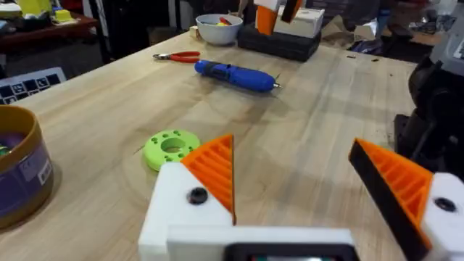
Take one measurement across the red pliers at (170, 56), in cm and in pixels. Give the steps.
Physical size ~ 12.9 cm
Opposite edges: (153, 56), (199, 56)
Apparent size = 199 - 153 = 46 px
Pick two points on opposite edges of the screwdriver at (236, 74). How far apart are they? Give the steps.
Physical size ~ 4.1 cm
Opposite edges: (234, 84), (238, 67)
Apparent size = sqrt((238 - 234)**2 + (84 - 67)**2) = 17 px
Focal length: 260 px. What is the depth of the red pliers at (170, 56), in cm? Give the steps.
Depth = focal length * physical size / apparent size = 260 * 12.9 / 46 = 72.9 cm
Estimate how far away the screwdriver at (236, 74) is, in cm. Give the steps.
Depth = focal length * physical size / apparent size = 260 * 4.1 / 17 = 62.7 cm
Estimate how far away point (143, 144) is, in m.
0.443
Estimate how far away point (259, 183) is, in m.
0.384
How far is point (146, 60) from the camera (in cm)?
73.9
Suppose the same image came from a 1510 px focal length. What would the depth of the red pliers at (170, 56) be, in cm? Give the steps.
Depth = focal length * physical size / apparent size = 1510 * 12.9 / 46 = 423.5 cm
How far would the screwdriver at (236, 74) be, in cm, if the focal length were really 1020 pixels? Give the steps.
Depth = focal length * physical size / apparent size = 1020 * 4.1 / 17 = 246.0 cm
